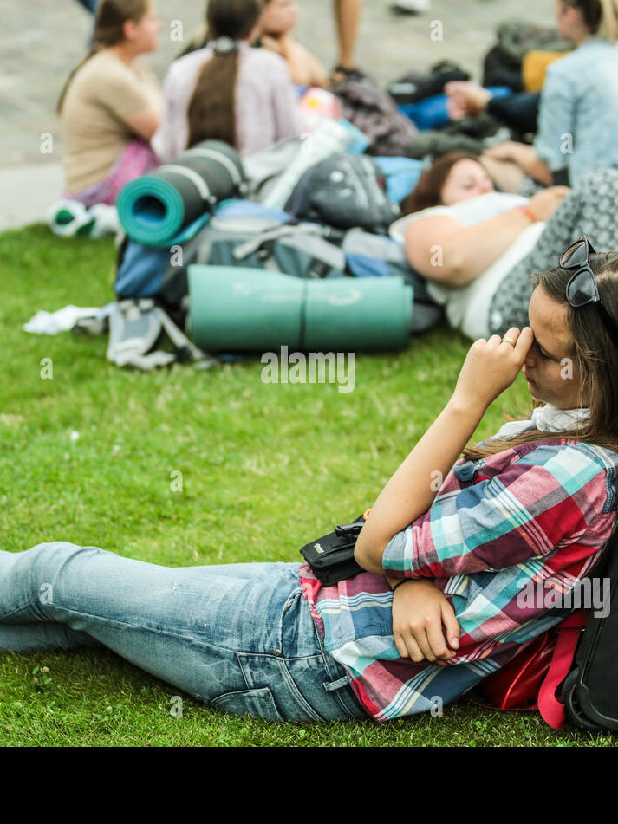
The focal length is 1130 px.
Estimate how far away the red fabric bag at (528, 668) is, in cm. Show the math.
Opposite edges: (582, 609), (556, 729)
True size ≈ 27.7 cm
Size in the image = √((582 − 556)² + (729 − 609)²) = 123 px
Distance from the camera = focal length × true size ÷ size in the image = 1130 × 27.7 ÷ 123 = 254.5 cm
